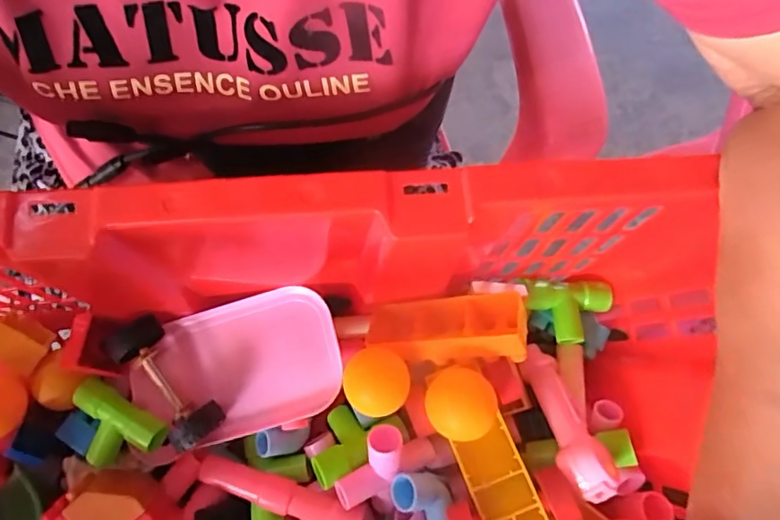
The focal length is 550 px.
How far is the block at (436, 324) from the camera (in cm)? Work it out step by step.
Edges: (366, 334), (526, 327)
Physical span ≈ 9.3 cm
Span in the image = √((526 − 366)² + (334 − 327)²) = 160 px
Distance = focal length × physical span / span in the image = 550 × 9.3 / 160 = 32.0 cm
